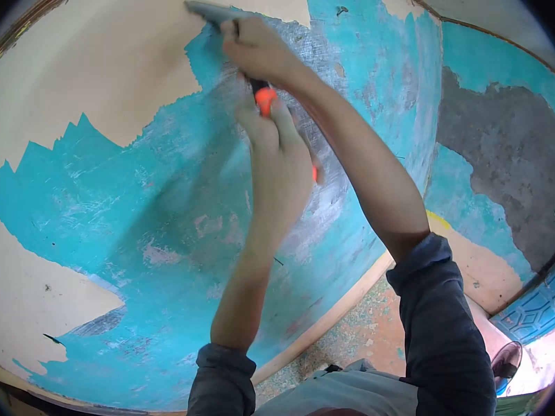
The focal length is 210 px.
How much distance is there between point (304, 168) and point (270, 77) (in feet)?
0.337

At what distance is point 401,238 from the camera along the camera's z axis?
230 mm

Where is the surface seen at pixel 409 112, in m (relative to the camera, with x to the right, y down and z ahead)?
(0.610, -0.441, 0.772)

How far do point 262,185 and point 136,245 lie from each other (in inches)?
11.19

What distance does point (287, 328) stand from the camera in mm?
1039

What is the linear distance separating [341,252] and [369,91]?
716 mm

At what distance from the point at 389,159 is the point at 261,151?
133 millimetres

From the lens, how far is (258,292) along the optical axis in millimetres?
242

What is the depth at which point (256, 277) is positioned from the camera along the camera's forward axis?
0.226 meters

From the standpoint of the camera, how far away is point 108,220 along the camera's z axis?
268mm

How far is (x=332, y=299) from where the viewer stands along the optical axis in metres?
1.306

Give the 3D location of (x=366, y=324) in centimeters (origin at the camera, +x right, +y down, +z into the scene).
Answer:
(94.2, 121.2, 185.3)

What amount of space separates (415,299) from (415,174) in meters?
1.393

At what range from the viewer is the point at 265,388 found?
4.873 ft

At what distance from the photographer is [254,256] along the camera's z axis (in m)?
0.215

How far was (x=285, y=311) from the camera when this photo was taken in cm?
87.5

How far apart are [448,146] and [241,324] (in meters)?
1.805

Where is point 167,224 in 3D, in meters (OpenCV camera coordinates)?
(-0.201, 0.029, 0.353)
